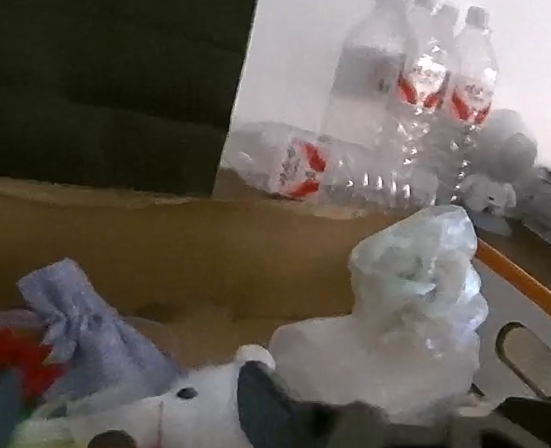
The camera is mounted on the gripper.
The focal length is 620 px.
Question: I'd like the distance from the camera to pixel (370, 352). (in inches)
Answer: Estimated at 10.3 inches.

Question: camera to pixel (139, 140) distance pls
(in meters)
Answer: About 0.475 meters from the camera.

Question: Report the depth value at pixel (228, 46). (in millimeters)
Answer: Somewhere near 466 millimeters.

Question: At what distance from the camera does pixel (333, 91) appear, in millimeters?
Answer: About 642 millimeters from the camera.

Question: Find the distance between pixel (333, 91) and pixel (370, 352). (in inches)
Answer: 16.9 inches or so.

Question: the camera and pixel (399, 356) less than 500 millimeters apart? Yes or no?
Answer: yes

